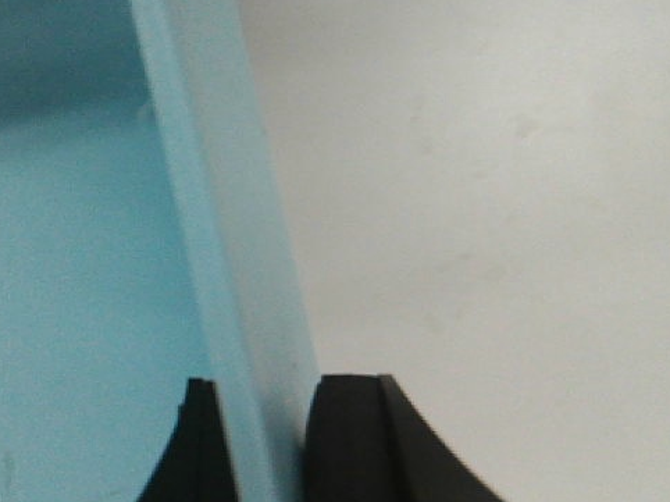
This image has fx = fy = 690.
How far does the camera sit from the surface at (544, 454)? Answer in a sentence.

In camera coordinates, the surface at (544, 454) has a depth of 0.373 m.

From the camera, how far is the surface at (214, 79)? Answer in a sentence.

The z-distance from the camera to the surface at (214, 79) is 0.132 m.

Tell me the distance from the viewpoint to the surface at (378, 488). Answer in a sentence.

The camera sees the surface at (378, 488) at a depth of 0.091 m.

Distance of the surface at (0, 212) from the lens? Answer in a sentence.

The depth of the surface at (0, 212) is 0.199 m.

Between the surface at (118, 397) and the surface at (498, 351), which is at greater depth? Answer in a sentence.

Checking the surface at (118, 397) against the surface at (498, 351), the farther from the camera turns out to be the surface at (498, 351).

